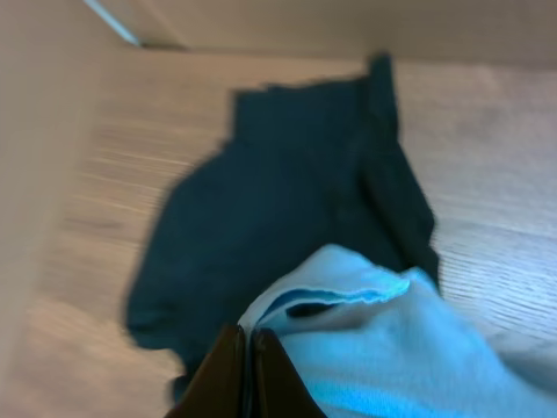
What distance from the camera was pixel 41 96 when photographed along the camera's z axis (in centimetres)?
45.0

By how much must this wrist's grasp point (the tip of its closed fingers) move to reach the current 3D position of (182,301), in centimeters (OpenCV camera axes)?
(-10.0, 6.9, 32.1)

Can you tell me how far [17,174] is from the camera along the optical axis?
44.3 centimetres

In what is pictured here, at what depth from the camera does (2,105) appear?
40.8cm

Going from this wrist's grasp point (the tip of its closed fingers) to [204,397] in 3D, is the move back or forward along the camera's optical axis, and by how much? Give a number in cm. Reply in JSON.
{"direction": "back", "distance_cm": 3.6}

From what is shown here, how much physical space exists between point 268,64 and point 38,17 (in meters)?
0.280

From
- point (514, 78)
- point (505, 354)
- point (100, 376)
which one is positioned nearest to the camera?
point (505, 354)

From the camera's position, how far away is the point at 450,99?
402 mm

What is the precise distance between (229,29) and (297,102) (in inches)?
4.77

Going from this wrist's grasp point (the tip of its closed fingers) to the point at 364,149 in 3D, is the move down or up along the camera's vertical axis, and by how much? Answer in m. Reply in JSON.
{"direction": "up", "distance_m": 0.094}

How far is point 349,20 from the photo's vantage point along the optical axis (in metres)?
0.378

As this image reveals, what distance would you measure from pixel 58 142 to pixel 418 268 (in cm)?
46.9

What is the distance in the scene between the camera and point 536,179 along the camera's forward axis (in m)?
0.364

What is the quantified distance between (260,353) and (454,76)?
0.414m

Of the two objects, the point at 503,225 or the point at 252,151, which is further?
the point at 252,151

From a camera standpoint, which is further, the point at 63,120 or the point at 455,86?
the point at 63,120

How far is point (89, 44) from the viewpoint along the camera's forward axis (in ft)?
1.644

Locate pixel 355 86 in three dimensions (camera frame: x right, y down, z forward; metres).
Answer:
(0.083, -0.134, 0.419)

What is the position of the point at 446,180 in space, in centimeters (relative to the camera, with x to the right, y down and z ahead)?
(16.5, -2.8, 38.5)

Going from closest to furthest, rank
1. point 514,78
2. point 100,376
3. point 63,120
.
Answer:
point 514,78 < point 100,376 < point 63,120

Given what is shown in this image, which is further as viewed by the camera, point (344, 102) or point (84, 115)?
point (84, 115)

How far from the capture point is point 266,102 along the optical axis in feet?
1.480

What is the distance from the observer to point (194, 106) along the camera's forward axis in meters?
0.492

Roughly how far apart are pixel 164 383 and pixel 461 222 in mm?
359

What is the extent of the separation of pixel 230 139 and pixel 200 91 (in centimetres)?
9.4

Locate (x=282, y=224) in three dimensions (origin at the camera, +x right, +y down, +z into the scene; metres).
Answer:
(0.004, 0.017, 0.404)

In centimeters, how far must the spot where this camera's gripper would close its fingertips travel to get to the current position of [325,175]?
31.9
